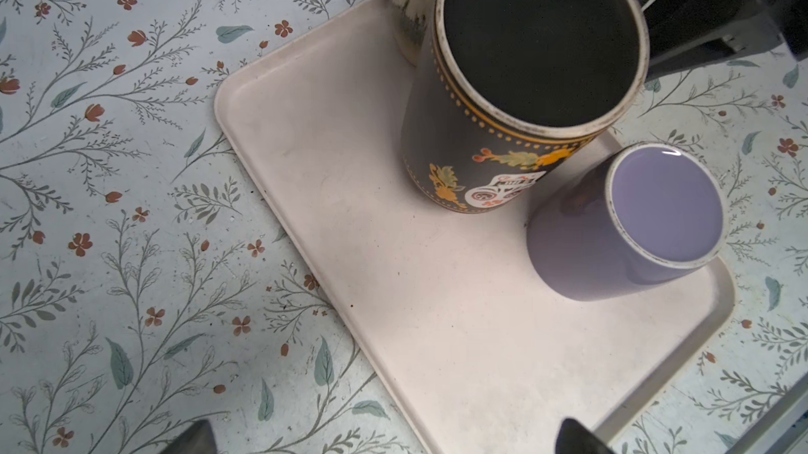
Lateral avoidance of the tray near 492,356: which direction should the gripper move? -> left
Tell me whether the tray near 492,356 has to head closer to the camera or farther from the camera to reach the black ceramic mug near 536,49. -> closer
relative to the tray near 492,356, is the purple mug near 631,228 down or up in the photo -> up
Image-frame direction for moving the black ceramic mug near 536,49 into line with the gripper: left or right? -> left
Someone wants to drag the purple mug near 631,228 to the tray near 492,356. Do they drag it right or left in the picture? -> left
